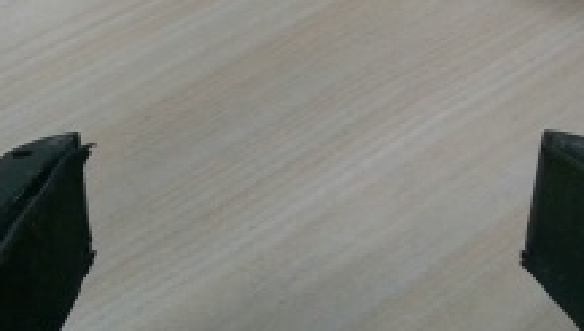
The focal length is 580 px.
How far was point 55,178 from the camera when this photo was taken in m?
0.08

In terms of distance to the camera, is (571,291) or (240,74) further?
(240,74)

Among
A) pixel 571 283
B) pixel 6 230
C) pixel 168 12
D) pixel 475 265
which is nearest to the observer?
pixel 6 230

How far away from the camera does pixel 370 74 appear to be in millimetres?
173

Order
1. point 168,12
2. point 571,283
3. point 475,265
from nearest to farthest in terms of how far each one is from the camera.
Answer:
point 571,283
point 475,265
point 168,12

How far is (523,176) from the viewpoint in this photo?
0.517 feet

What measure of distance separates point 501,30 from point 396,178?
0.208 ft

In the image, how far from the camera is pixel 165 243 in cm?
14.7

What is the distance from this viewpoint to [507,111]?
0.17 m

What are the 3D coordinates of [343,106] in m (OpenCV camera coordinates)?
(0.014, -0.017, 0.168)

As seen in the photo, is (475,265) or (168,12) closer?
(475,265)

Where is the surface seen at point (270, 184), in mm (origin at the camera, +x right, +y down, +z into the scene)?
(-6, 5, 156)

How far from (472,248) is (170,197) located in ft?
0.25

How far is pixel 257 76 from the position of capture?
172 mm

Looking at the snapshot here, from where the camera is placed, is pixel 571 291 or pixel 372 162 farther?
pixel 372 162

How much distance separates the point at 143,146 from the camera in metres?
0.16

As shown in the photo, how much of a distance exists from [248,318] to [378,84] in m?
0.08

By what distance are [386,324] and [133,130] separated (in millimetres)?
85

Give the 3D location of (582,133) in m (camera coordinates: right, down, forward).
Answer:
(0.080, -0.009, 0.164)

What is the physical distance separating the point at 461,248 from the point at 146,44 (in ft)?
0.36

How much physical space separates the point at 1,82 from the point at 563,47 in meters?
0.17

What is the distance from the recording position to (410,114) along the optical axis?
0.17 m

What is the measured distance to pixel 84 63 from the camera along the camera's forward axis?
6.84 inches
